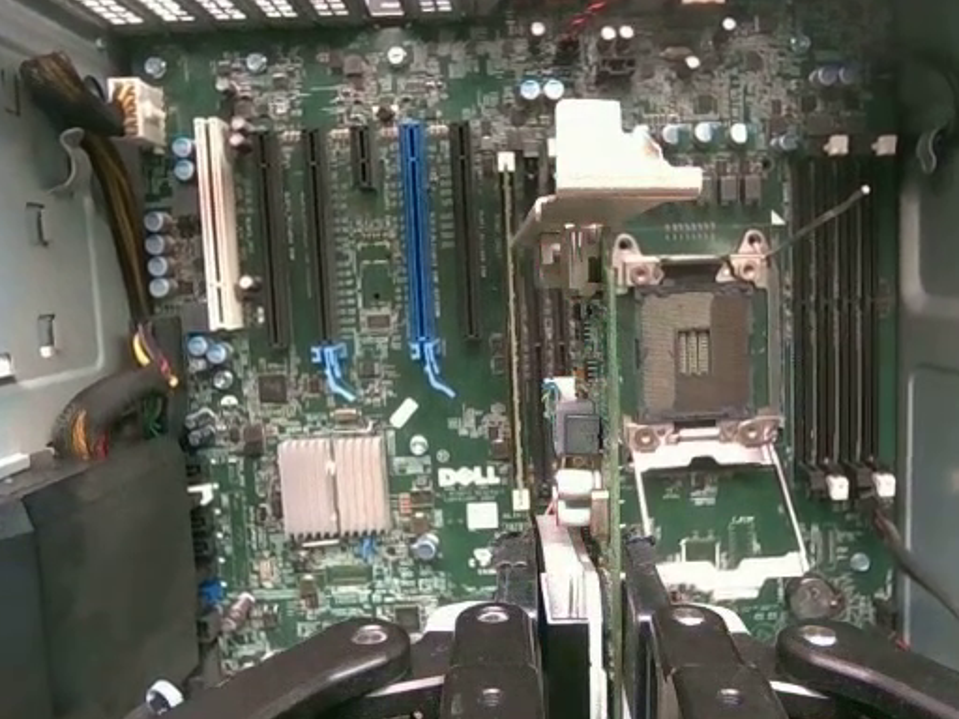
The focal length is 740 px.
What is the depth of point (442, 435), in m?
0.321
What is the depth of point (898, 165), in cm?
31.9
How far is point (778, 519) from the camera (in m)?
0.330
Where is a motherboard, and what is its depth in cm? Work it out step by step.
Location: (416, 382)
Endpoints: (185, 348), (894, 288)
Apparent span = √((894 - 185)² + (348 - 288)²) = 712 px
Real span ≈ 30.6 cm
Distance = focal length × real span / apparent span = 740 × 30.6 / 712 = 31.8 cm
